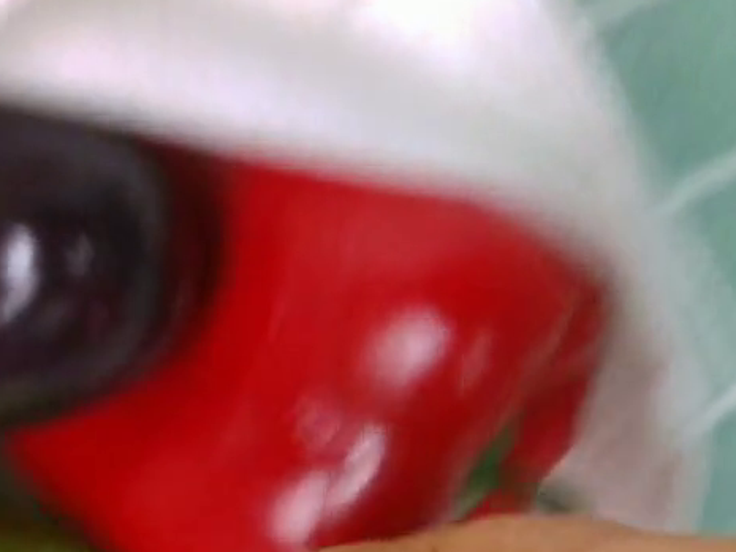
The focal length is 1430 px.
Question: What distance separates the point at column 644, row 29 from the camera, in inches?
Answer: approx. 11.1 inches

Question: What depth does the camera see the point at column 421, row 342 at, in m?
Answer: approx. 0.193 metres

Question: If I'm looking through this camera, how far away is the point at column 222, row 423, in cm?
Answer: approx. 20.1 centimetres

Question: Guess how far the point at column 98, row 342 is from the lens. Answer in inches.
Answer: approx. 7.4 inches

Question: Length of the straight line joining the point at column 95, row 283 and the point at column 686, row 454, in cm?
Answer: approx. 12.2 centimetres

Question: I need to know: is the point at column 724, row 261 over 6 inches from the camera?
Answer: yes

